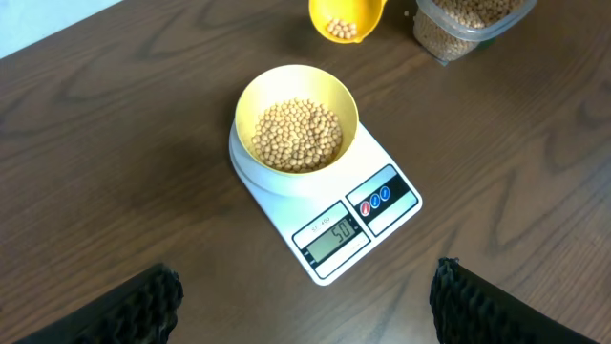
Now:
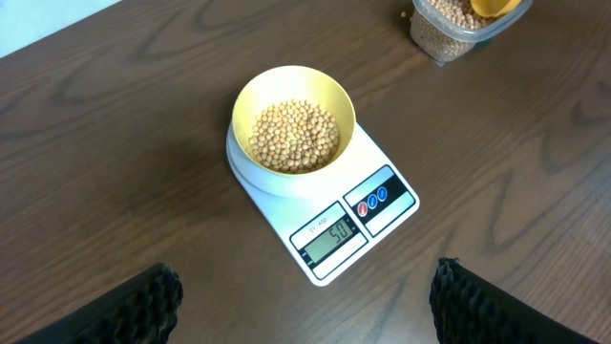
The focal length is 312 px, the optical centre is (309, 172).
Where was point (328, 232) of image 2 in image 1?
[331, 231]
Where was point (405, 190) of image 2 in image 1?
[408, 190]
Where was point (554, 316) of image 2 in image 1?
[557, 317]
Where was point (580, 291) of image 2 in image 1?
[584, 292]
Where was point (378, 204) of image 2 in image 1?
[381, 203]
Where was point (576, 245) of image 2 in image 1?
[579, 245]
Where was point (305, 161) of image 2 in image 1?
[308, 161]
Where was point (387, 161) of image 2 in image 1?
[389, 161]
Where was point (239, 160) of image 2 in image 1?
[241, 158]
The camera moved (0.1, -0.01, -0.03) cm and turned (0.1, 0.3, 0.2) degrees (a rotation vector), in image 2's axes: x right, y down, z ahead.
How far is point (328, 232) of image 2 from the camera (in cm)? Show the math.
Same point in image 1: (331, 231)
Lens distortion: small
Without the rotation = (331, 231) rotated by (-0.1, -0.3, -0.2) degrees = (330, 231)
Parallax in x = 330 − 328 = 2 px, too small to triangulate
Depth by eye ≈ 33.0 cm
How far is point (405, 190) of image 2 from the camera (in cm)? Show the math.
Same point in image 1: (408, 190)
Lens distortion: small
Without the rotation = (408, 190) rotated by (-0.1, -0.3, -0.2) degrees = (406, 190)
Parallax in x = 406 − 405 = 1 px, too small to triangulate
Depth by eye ≈ 35.7 cm
